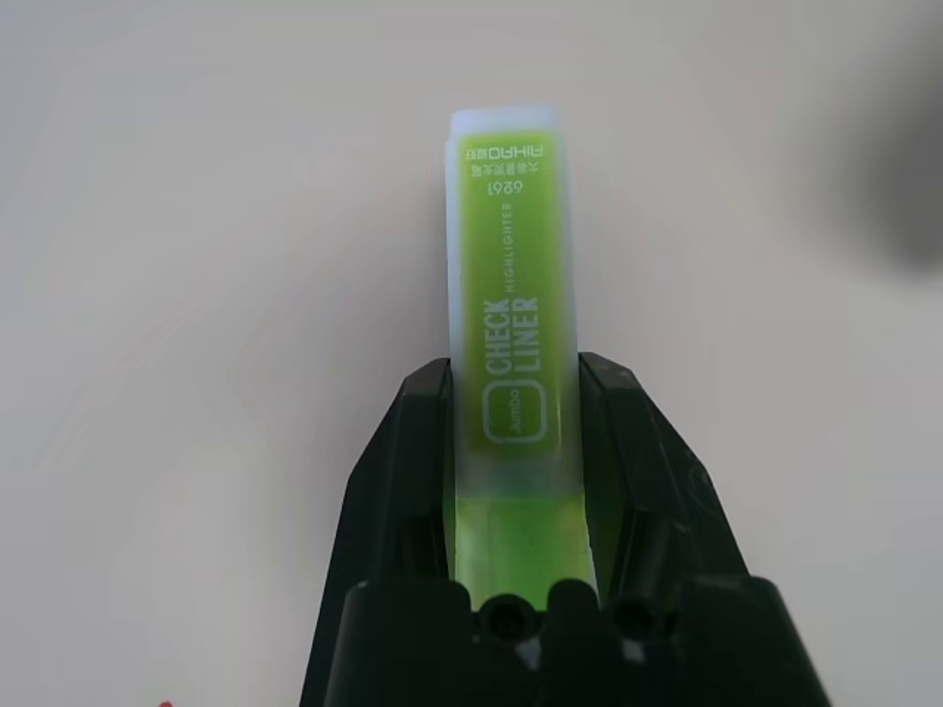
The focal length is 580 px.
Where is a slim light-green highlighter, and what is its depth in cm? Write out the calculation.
Location: (522, 541)
Endpoints: (452, 361), (577, 354)
Apparent size = sqrt((577 - 452)^2 + (361 - 354)^2) = 125 px
Actual size ≈ 2.4 cm
Depth = focal length * actual size / apparent size = 580 * 2.4 / 125 = 11.1 cm
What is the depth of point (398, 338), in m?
0.15
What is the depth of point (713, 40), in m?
0.16
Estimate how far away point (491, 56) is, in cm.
16.1
